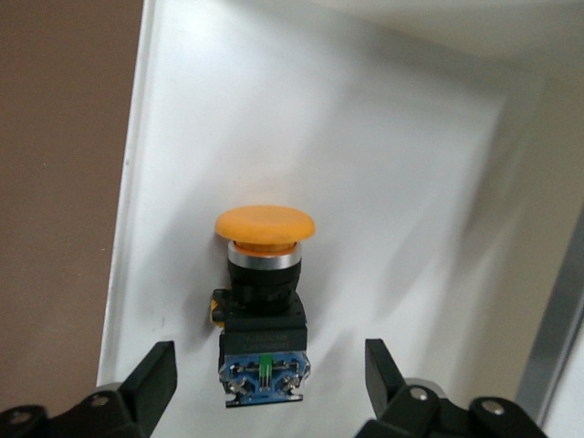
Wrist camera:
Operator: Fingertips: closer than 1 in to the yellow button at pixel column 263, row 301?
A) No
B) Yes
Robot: A)
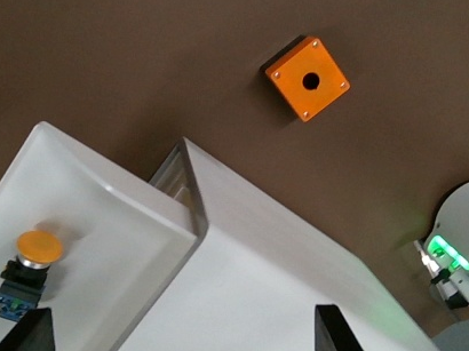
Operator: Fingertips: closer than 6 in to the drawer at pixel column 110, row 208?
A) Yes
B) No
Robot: B)
